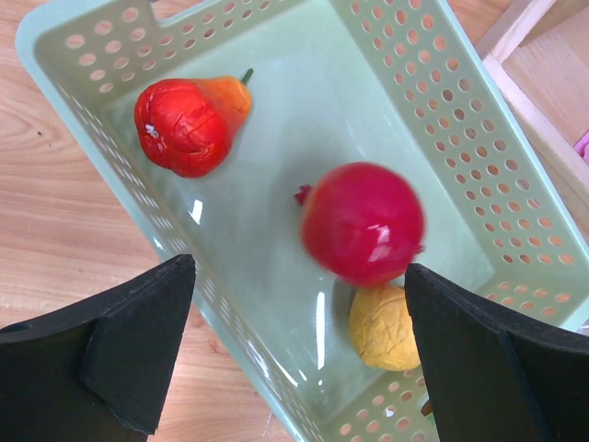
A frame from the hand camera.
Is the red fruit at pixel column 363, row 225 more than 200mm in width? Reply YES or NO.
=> NO
